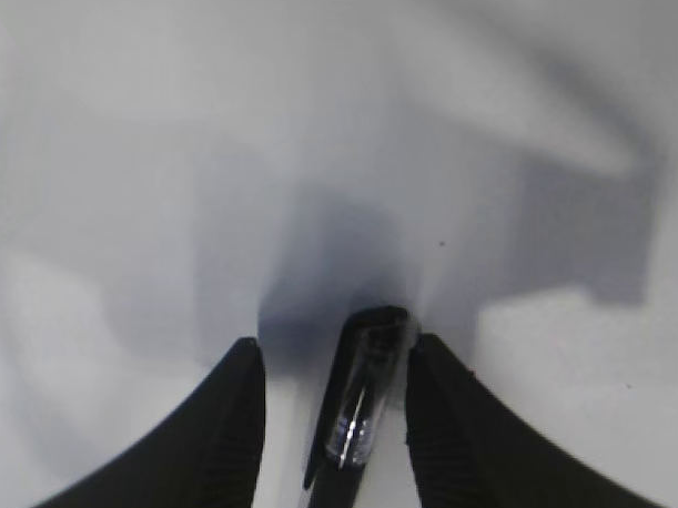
From the lens, the surface at (30,292) is about 13.3 cm away.
The camera depth at the surface at (43,12) is 11.2 cm.
The surface at (384,127) and the surface at (43,12) are 7.5 cm apart.
